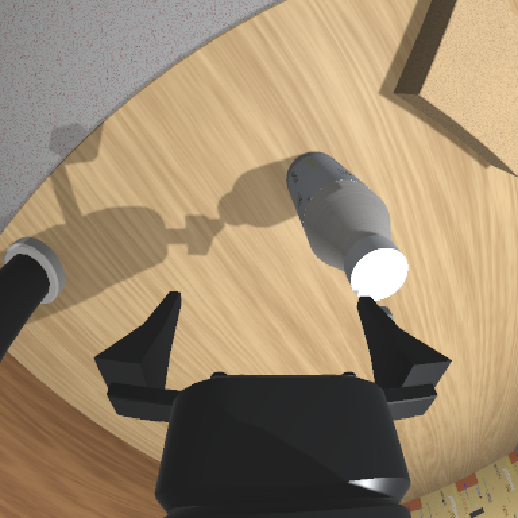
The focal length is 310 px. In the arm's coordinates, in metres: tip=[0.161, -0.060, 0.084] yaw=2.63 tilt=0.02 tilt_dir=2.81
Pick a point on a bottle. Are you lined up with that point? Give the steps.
Bottle: at (346, 224)
Spot straight below the gripper: (259, 187)
Offset right in the image ≈ 0.040 m
Offset up in the image ≈ 0.024 m (measured in the arm's xy plane; from this camera angle, the point appears below the landing spot)
Image right, in the arm's axes = (cos(yaw), sin(yaw)) = (cos(2.63), sin(2.63)) = (-0.872, 0.490)
Image up, in the arm's axes = (-sin(yaw), cos(yaw)) = (-0.490, -0.872)
Move = offset right × image right + offset up × image up = 0.040 × (-0.872, 0.490) + 0.024 × (-0.490, -0.872) = (-0.047, -0.001) m
Target = tip + move = (0.161, -0.060) + (-0.047, -0.001) = (0.114, -0.061) m
Length of the move = √((-0.047)² + (-0.001)²) = 0.047 m
Lined up (within 0.02 m)? 0.047 ≥ 0.02, so no
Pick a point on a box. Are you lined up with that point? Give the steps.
Box: at (482, 78)
Spot straight below the gripper: (259, 187)
Offset right in the image ≈ 0.188 m
Offset up in the image ≈ 0.133 m
Image right, in the arm's axes = (cos(yaw), sin(yaw)) = (cos(2.63), sin(2.63)) = (-0.872, 0.490)
Image up, in the arm's axes = (-sin(yaw), cos(yaw)) = (-0.490, -0.872)
Move = offset right × image right + offset up × image up = 0.188 × (-0.872, 0.490) + 0.133 × (-0.490, -0.872) = (-0.229, -0.024) m
Target = tip + move = (0.161, -0.060) + (-0.229, -0.024) = (-0.068, -0.084) m
Length of the move = √((-0.229)² + (-0.024)²) = 0.230 m
Lined up (within 0.02 m)? 0.230 ≥ 0.02, so no
